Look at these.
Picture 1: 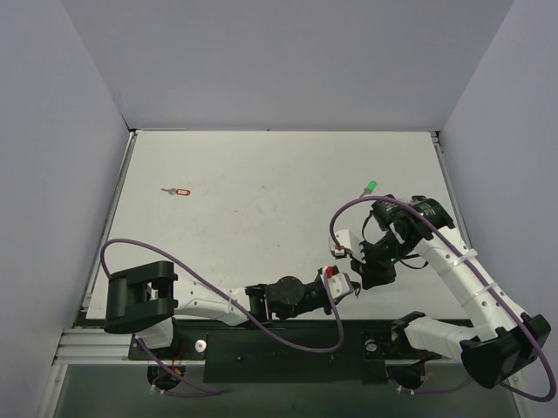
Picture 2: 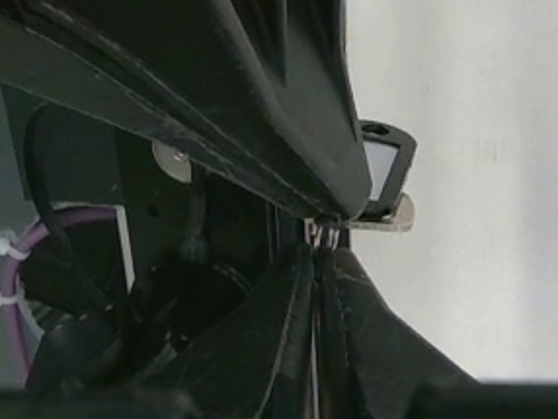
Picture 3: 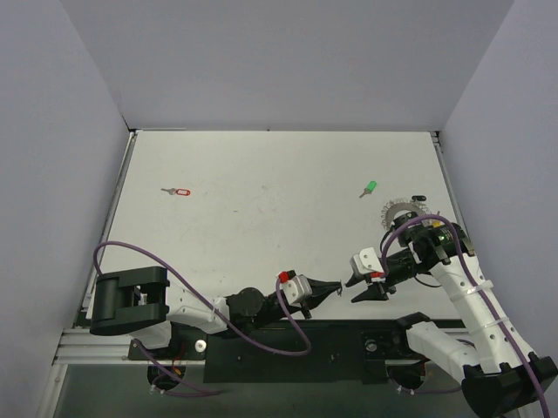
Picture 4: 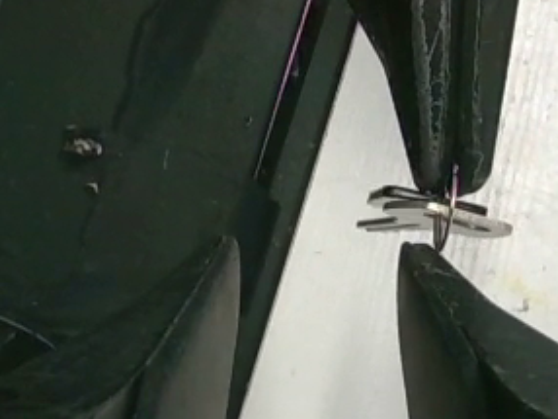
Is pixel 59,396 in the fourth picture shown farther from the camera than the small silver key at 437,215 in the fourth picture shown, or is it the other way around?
the small silver key at 437,215 in the fourth picture shown
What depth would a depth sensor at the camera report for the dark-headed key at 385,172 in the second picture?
15cm
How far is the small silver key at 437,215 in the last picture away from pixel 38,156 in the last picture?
24cm
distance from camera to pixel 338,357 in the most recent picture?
34cm
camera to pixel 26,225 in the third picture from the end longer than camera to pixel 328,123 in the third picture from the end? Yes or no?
yes
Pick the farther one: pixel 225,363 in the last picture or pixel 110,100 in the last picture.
pixel 110,100 in the last picture
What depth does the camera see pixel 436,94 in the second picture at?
30cm
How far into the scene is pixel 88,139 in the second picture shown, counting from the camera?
35cm
